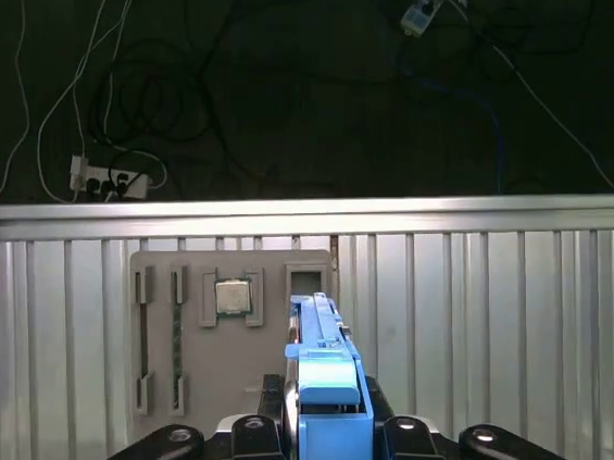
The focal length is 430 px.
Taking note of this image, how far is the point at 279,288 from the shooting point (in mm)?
441

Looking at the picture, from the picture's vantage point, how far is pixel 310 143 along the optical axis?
1.281 m

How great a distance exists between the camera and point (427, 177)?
51.06 inches

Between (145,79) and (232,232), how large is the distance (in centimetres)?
102.3

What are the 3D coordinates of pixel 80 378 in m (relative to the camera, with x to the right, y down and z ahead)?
(-0.238, 0.157, 0.445)

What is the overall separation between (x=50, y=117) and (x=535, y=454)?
148.3cm

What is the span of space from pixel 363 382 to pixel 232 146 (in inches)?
47.36

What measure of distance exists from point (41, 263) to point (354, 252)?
328 millimetres

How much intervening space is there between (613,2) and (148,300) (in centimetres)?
159.9

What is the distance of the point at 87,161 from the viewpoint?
1.254m

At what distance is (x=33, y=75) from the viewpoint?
1.272m

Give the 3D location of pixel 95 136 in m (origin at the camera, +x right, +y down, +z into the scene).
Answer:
(-0.634, -0.280, 1.268)

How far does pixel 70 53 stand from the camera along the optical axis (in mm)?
1272

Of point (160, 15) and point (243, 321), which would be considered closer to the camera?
point (243, 321)

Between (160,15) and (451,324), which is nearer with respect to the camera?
(451,324)

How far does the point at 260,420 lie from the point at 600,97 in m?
1.577

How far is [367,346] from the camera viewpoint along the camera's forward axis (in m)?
0.454

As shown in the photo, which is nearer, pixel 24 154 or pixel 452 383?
pixel 452 383

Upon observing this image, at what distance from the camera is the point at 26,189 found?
4.141 ft

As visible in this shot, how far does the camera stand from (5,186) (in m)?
1.262

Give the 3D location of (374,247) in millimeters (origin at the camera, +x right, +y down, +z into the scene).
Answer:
(71, 18, 457)
